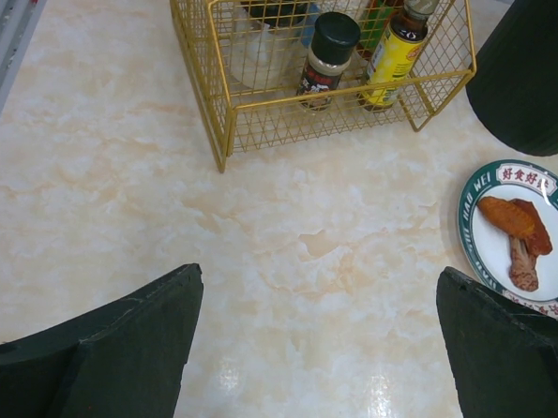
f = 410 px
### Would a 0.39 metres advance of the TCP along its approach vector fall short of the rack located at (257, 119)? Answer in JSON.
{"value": false}

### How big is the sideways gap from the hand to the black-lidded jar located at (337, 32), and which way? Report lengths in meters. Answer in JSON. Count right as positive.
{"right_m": 0.018}

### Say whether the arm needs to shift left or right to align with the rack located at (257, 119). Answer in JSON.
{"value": "left"}

